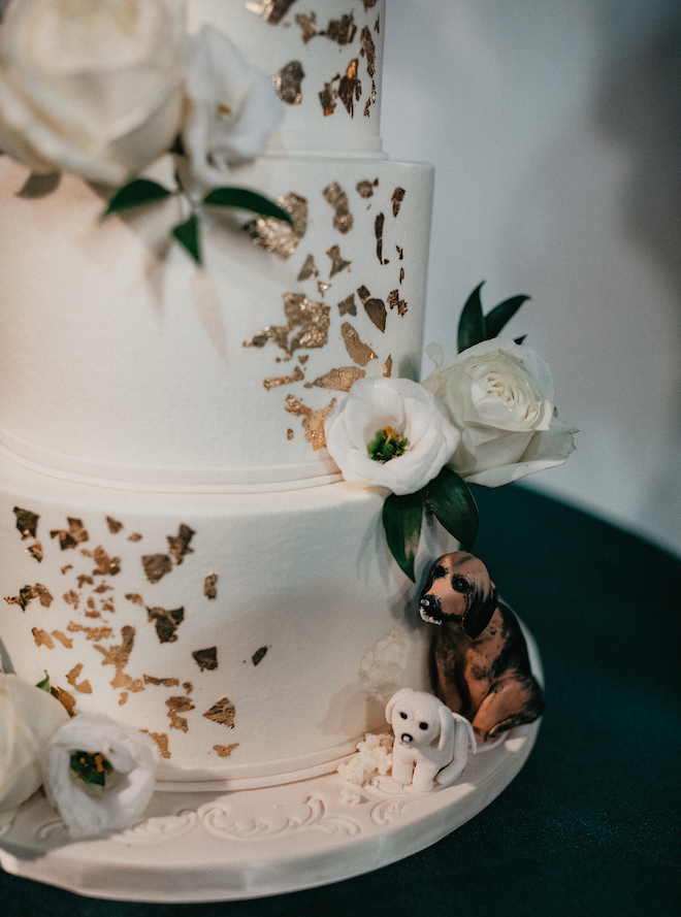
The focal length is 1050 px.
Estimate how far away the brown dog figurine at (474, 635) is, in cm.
49.9
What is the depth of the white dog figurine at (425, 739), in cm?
46.0
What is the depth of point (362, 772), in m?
0.471
